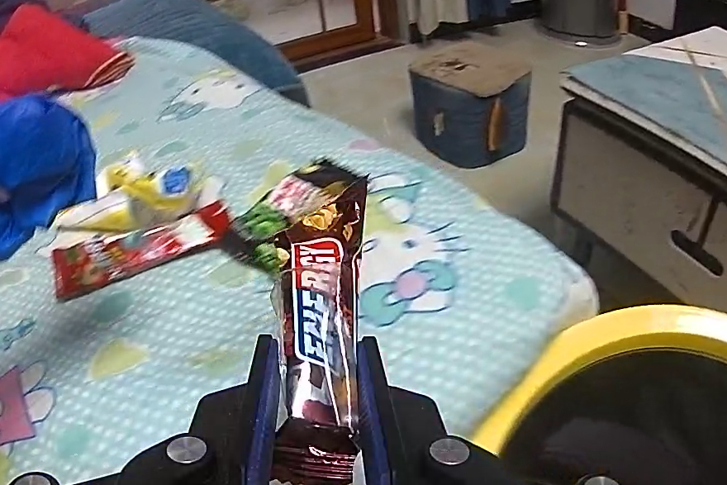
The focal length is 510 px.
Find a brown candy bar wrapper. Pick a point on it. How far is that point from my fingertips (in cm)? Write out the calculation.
Where the fingertips would meet: pixel (320, 368), depth ≈ 12.9 cm
Brown candy bar wrapper: pixel (322, 246), depth ≈ 13.1 cm
Forward = object depth - fingertip depth = 13.1 - 12.9 = 0.2 cm
Right of the fingertips ≈ 0.0 cm
Down from the fingertips ≈ -3.2 cm
Straight-line distance = √(forward² + right² + down²) = √(0.2² + 0.0² + (-3.2)²) = 3.2 cm
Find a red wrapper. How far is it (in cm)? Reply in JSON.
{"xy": [83, 268], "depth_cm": 26.0}
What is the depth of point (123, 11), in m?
1.284
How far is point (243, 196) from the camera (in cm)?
32.1
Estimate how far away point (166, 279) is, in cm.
27.0
